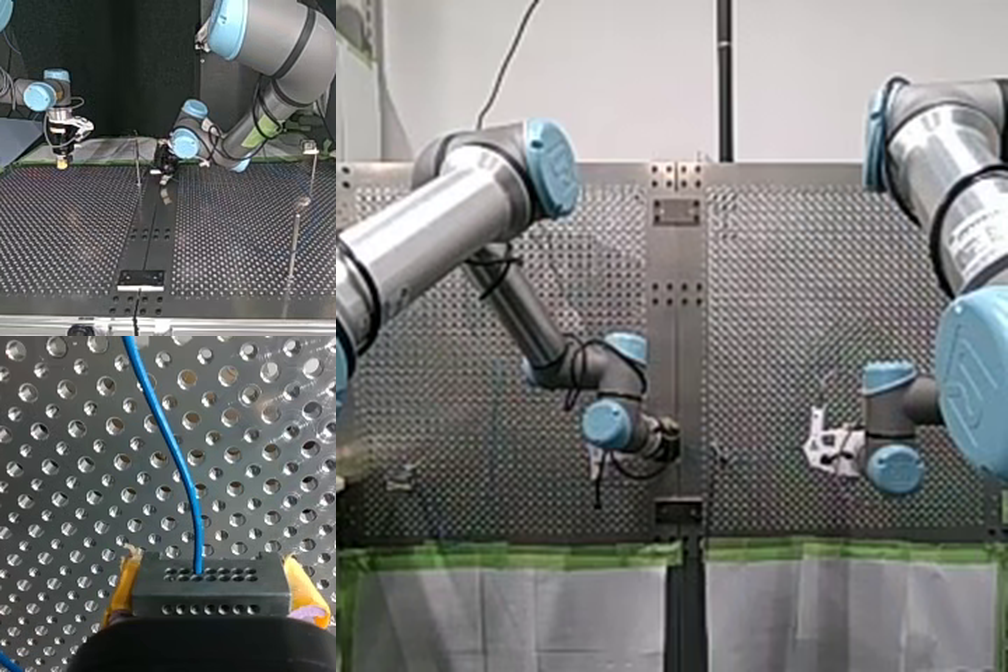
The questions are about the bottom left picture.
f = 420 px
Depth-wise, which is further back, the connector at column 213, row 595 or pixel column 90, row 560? pixel column 90, row 560
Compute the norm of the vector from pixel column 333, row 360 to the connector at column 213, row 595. 14.3 cm
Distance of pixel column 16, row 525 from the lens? 26.0 cm
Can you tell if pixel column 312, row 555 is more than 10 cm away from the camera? yes
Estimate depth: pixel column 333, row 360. 19.4 cm
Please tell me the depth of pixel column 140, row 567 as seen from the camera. 12.3 cm
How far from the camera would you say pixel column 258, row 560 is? 12.1 cm
